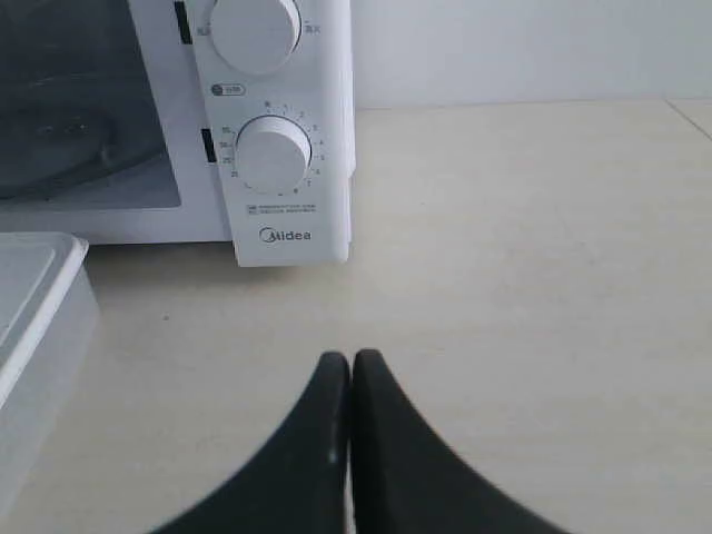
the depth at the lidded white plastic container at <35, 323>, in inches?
Around 11.8 inches.
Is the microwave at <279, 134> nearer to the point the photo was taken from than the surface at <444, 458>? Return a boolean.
false
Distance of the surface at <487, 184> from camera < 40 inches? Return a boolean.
true
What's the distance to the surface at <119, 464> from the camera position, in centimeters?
Roughly 29.8 centimeters.
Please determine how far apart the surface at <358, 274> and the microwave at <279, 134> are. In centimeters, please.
Roughly 13.5 centimeters in a straight line.
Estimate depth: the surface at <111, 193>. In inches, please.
The surface at <111, 193> sits about 16.5 inches away.
